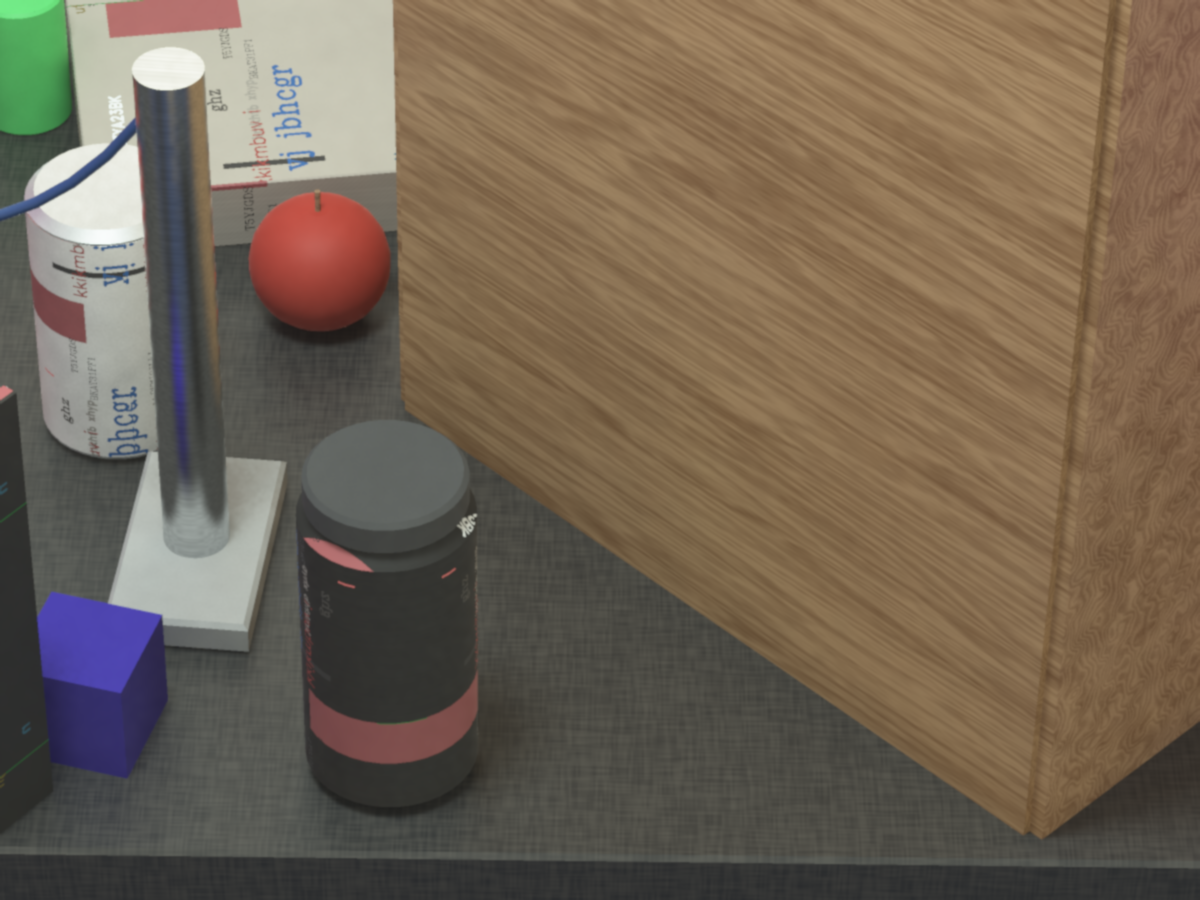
1. Measure the block located at column 100, row 681 to the can located at column 93, row 306, straight line. Give it in m. Format: JSON
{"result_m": 0.18}
2. I'd like the distance from the camera to the surface at column 794, row 73. Give it in m. Format: JSON
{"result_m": 1.65}
3. How far would I have to move to get from the surface at column 351, row 748 to the jar located at column 388, row 613 in a straight line, in m? Format: JSON
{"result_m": 0.07}
